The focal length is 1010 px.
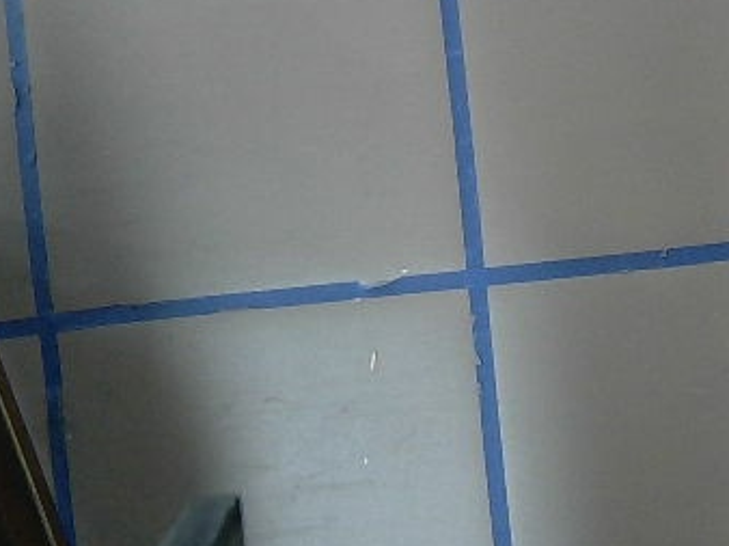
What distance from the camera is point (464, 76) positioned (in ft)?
1.739

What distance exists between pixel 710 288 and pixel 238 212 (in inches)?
9.96

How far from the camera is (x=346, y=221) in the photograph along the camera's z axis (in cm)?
54.2

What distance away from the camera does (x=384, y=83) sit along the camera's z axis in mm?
537

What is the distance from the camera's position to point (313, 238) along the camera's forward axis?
54.4 centimetres

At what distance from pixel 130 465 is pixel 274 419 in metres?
0.083

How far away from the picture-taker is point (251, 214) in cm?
55.0

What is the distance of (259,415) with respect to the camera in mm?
550

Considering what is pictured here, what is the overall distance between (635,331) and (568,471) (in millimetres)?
82

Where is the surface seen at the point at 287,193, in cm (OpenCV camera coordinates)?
(-4.0, -4.3, 54.6)

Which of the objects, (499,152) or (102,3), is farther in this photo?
(102,3)

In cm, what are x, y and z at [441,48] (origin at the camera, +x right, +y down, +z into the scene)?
(4.1, -11.9, 53.2)

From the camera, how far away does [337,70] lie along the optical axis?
1.775 ft

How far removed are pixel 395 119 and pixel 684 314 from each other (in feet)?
0.601

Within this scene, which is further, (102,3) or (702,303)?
(102,3)

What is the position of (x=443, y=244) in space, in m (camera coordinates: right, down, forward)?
(0.042, -0.015, 0.533)

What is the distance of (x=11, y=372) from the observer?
57.1cm

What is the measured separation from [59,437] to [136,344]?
0.066 meters

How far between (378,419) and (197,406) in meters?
0.098

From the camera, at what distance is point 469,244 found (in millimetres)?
531

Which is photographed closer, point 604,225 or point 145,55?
point 604,225
